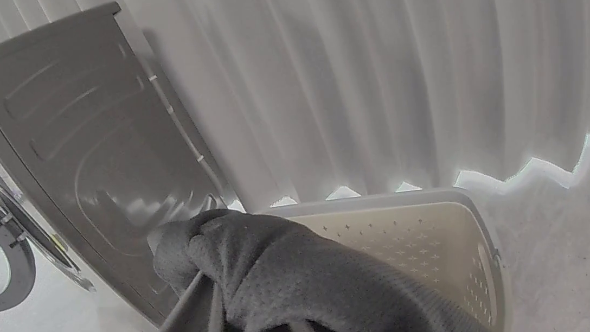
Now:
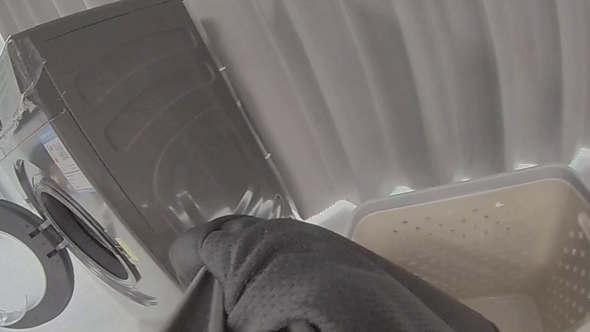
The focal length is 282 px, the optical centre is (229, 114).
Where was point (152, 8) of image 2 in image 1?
[80, 27]
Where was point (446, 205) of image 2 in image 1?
[341, 219]
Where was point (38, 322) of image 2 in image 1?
[5, 307]
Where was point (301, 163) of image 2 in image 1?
[243, 163]
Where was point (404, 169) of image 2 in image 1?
[345, 171]
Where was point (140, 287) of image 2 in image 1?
[83, 275]
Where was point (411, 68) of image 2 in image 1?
[336, 77]
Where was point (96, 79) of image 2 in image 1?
[23, 98]
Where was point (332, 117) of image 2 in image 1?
[264, 122]
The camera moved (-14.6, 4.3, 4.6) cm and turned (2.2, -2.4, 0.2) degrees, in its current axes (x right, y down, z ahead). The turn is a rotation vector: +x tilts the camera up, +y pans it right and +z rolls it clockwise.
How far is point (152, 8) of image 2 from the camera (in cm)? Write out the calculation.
In image 1: (80, 27)
Lens distortion: too large to triangulate
Depth by eye ≈ 52.5 cm
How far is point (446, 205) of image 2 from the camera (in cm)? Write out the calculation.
In image 1: (341, 219)
Lens distortion: too large to triangulate
Depth by eye ≈ 37.4 cm
